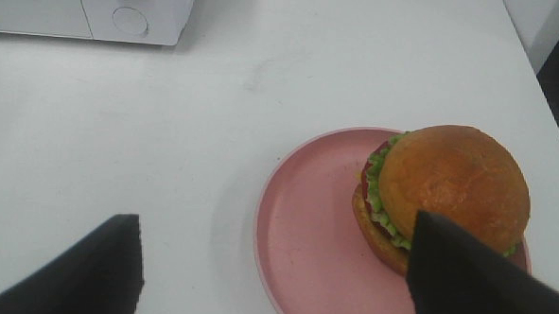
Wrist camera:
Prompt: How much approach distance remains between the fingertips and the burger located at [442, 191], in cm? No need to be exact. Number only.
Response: 16

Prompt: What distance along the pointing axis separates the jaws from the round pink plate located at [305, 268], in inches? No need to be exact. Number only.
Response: 8

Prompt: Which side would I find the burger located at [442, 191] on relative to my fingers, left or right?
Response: right

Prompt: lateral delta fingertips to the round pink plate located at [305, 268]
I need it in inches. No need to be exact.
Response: right: 1

